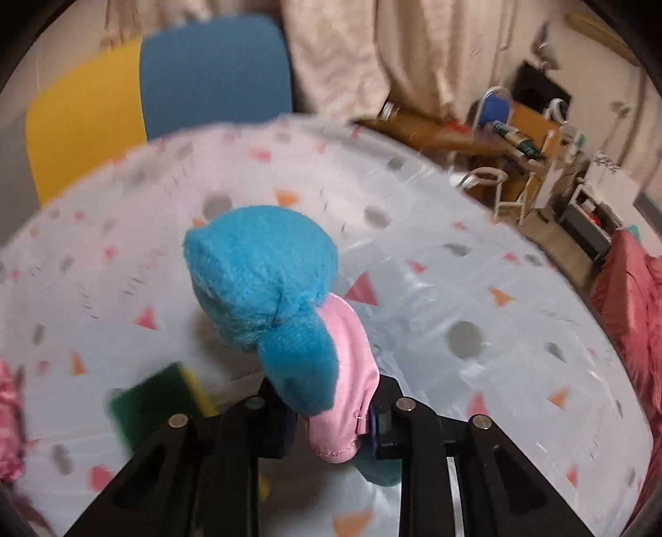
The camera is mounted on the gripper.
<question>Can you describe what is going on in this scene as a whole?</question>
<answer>A black gripper is holding a soft toy over a round table draped in a pale, patterned cover. A chair stands at the far side of the table, with curtains behind it. Further back on the right is a cluttered part of the room with wooden furniture.</answer>
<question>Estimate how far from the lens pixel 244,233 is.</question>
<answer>approx. 78 mm</answer>
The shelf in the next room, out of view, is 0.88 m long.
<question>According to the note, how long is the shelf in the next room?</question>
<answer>0.88 m long</answer>
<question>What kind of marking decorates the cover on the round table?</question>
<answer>It has scattered triangles, dots and small dashes in red, orange and grey.</answer>
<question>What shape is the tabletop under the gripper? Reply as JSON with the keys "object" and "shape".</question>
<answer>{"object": "tabletop", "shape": "round"}</answer>
